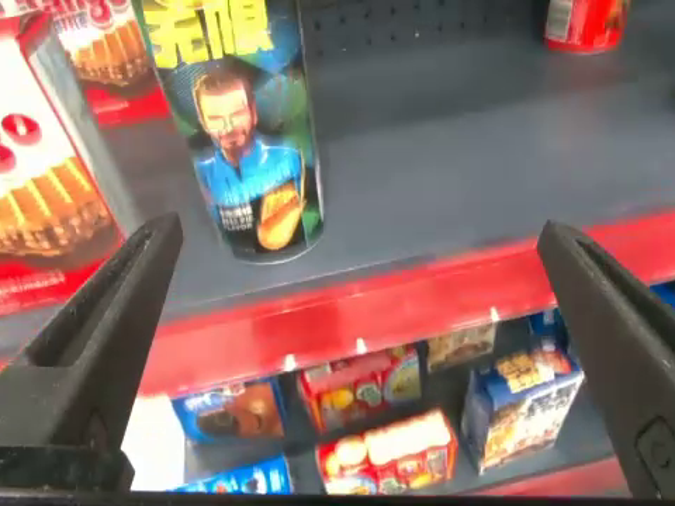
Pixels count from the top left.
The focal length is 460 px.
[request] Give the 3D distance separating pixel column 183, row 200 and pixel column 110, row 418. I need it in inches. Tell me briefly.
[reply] Roughly 9.1 inches in a straight line.
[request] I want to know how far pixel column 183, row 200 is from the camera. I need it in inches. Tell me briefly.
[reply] The camera is 11.8 inches from pixel column 183, row 200.
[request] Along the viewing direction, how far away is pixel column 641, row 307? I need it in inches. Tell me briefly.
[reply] Roughly 3.7 inches from the viewpoint.
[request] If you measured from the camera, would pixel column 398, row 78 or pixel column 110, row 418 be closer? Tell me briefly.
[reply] It's pixel column 110, row 418.
